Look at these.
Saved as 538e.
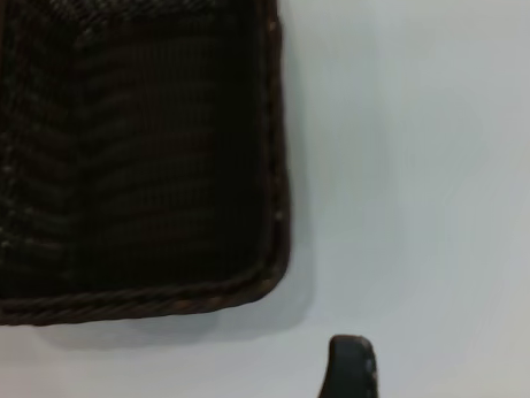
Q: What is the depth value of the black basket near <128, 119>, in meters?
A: 0.544 m
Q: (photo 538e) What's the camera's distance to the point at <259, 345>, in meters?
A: 0.451 m
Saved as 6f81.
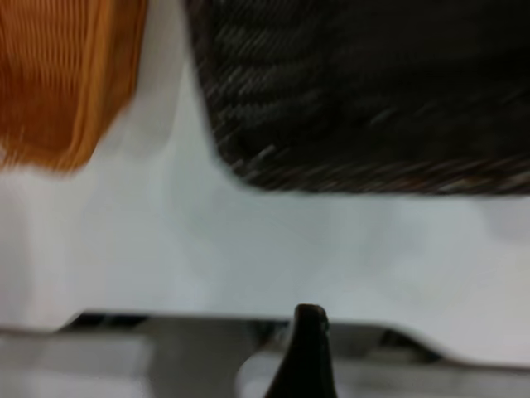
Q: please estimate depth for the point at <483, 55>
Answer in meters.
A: 0.281 m
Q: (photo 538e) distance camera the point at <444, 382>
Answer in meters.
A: 0.430 m
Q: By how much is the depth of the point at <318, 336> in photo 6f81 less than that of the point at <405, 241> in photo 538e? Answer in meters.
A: 0.356 m
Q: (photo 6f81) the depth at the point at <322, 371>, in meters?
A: 0.096 m
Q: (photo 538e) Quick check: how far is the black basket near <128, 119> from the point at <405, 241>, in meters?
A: 0.233 m
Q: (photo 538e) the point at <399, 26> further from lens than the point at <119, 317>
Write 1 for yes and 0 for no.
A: 1
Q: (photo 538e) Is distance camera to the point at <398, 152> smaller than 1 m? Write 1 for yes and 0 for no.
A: 1
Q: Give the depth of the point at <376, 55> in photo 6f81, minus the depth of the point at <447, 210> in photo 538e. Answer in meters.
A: -0.162 m
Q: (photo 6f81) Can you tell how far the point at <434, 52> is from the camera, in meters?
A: 0.293 m
